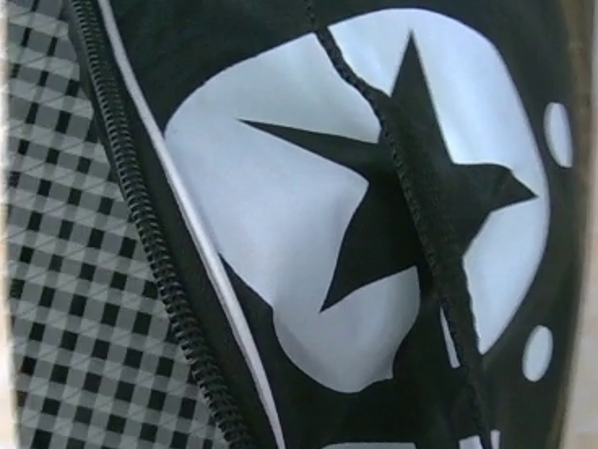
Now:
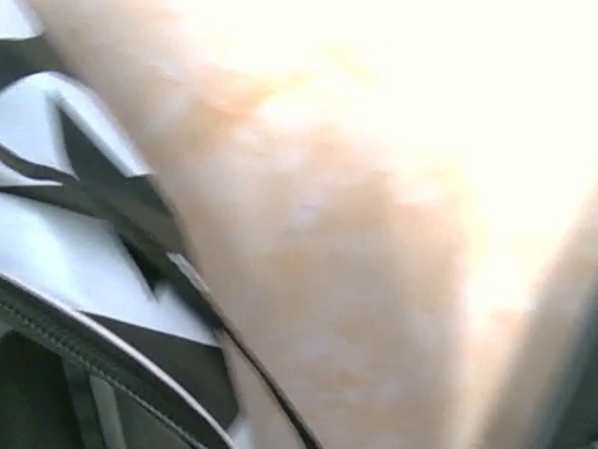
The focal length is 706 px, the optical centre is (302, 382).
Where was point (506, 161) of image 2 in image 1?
out of view
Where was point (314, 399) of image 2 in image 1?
out of view
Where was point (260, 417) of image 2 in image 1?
out of view
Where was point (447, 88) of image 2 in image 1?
out of view
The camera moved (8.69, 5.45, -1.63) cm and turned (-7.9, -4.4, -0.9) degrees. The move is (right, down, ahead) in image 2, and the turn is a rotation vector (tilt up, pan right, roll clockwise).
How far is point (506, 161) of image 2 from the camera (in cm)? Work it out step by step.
Match in image 1: out of view, so can't triangulate
Estimated depth ≈ 26.5 cm
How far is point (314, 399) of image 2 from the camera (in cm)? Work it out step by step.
Match in image 1: out of view, so can't triangulate
Estimated depth ≈ 28.8 cm
